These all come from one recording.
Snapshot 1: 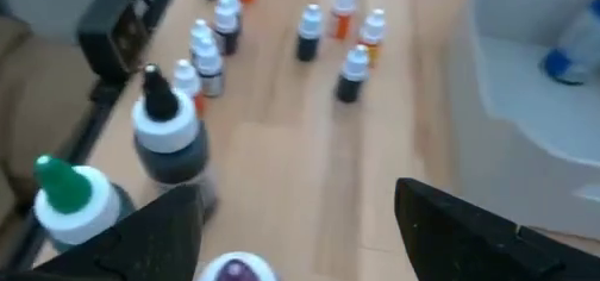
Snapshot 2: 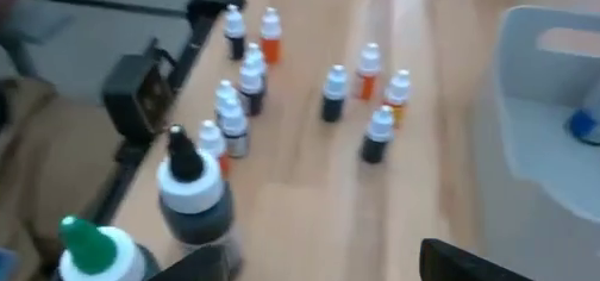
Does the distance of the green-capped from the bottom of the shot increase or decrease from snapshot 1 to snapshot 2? decrease
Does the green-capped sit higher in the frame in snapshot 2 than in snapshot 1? no
